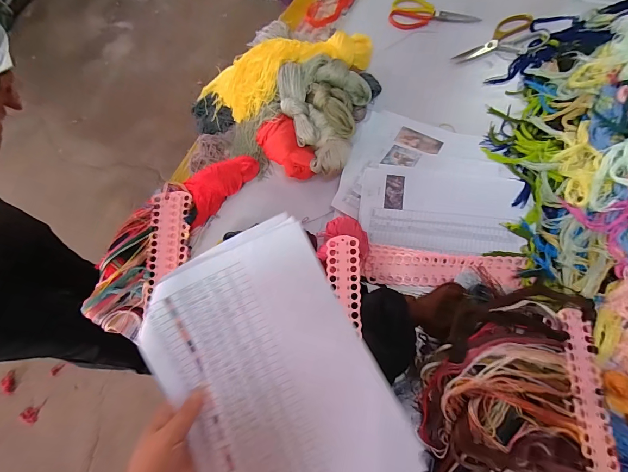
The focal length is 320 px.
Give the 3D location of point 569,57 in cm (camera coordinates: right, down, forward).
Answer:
(54.0, -37.6, 67.8)

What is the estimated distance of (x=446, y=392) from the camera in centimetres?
48.1

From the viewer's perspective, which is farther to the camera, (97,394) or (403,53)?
(97,394)

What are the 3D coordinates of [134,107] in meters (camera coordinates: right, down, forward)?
(-0.949, -0.676, 1.695)

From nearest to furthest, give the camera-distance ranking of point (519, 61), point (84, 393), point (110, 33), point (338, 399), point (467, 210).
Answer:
point (338, 399) → point (467, 210) → point (519, 61) → point (84, 393) → point (110, 33)

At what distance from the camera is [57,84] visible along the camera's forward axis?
1.447 metres

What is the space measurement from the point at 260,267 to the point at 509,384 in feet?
1.318

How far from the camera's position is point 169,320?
13.58 inches

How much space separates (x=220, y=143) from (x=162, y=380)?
538mm

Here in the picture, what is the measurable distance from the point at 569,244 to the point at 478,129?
0.287 m

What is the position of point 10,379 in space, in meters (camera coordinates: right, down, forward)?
(-1.157, 0.548, 1.223)

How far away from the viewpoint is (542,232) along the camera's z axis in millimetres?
584

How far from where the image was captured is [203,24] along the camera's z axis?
1.868 metres

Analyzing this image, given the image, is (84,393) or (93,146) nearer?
(84,393)

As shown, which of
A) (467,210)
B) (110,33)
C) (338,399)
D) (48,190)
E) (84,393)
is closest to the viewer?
(338,399)

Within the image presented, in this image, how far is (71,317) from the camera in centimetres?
77.2

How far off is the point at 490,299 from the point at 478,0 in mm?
705

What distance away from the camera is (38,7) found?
1862 millimetres

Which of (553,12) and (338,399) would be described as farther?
(553,12)

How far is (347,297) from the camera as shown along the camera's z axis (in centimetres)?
54.9

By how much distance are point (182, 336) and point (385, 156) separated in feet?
1.663

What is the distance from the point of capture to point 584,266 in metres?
0.554

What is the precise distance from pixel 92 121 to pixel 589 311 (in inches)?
79.45
